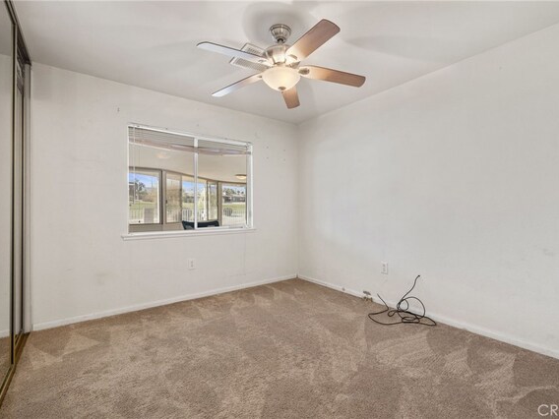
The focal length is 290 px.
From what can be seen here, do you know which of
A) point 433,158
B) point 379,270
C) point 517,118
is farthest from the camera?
point 379,270

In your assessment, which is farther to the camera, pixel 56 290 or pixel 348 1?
pixel 56 290

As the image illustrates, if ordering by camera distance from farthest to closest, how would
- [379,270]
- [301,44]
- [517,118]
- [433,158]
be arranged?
1. [379,270]
2. [433,158]
3. [517,118]
4. [301,44]

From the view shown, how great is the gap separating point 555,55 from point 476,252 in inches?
63.9

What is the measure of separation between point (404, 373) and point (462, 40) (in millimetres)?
2576

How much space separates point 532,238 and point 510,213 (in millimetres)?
241

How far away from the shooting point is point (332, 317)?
2982mm

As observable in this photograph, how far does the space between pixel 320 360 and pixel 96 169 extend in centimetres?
279

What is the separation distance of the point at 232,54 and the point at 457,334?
2870 mm

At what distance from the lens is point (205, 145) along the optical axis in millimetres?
3874

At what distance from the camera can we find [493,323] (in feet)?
7.97

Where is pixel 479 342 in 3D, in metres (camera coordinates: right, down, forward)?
(1.66, 1.10, 2.35)

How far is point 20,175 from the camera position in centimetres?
247

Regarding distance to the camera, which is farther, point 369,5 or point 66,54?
point 66,54

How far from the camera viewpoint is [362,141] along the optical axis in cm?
358

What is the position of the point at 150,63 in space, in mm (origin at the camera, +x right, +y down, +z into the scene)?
(-1177, -1335, 2749)

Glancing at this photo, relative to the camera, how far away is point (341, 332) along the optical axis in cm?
261

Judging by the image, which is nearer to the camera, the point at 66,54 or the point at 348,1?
the point at 348,1

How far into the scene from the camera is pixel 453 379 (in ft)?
6.18

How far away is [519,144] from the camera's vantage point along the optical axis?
7.47ft

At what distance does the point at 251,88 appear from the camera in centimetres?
324

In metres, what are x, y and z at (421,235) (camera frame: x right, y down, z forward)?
(1.47, 0.27, 2.96)

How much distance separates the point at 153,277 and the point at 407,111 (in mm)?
3353
